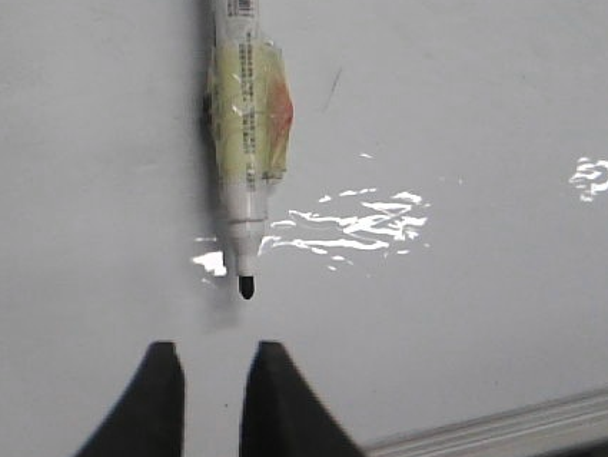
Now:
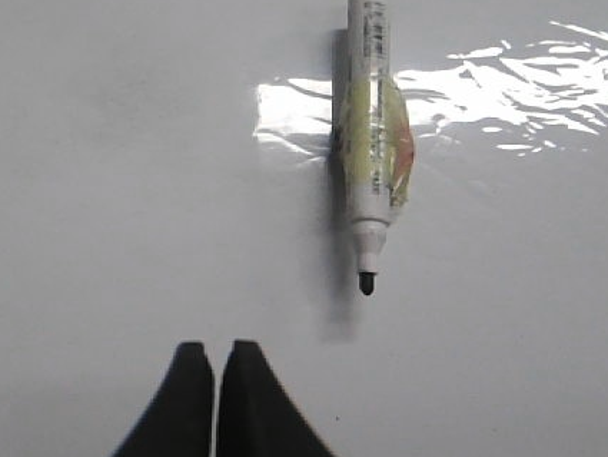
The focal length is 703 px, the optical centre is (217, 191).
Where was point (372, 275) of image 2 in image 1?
[251, 278]
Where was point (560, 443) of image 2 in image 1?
[434, 395]
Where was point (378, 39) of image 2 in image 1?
out of view
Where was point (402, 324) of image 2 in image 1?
[286, 302]
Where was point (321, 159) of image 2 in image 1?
[189, 127]
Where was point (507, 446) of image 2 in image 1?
[385, 405]
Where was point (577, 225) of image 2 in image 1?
[461, 173]
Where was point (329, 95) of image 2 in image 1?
[195, 41]
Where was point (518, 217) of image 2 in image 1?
[402, 170]
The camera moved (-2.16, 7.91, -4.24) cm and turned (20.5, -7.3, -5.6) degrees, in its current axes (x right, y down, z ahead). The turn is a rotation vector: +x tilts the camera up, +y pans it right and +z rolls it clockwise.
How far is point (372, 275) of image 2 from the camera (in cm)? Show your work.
In image 1: (251, 278)
Lens distortion: small
Without the rotation = (251, 278) rotated by (-20.5, 7.3, 5.6) degrees = (329, 570)
Shift in y = 570 - 275 = 295 px
Pixels from centre = 570 - 191 = 379 px
Depth = (focal length * move down - pixels from centre * move ahead) / shift = (703 * 7.91 - 379 * (-4.24)) / 295 = (5560.73 - (-1606.96)) / 295 = 7167.69 / 295 = 24.3 cm
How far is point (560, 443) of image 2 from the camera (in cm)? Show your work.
In image 1: (434, 395)
Lens distortion: small
Without the rotation = (434, 395) rotated by (-20.5, 7.3, 5.6) degrees = (555, 771)
Shift in y = 771 - 443 = 328 px
Pixels from centre = 771 - 191 = 580 px
Depth = (focal length * move down - pixels from centre * move ahead) / shift = (703 * 7.91 - 580 * (-4.24)) / 328 = (5560.73 - (-2459.2)) / 328 = 8019.93 / 328 = 24.5 cm
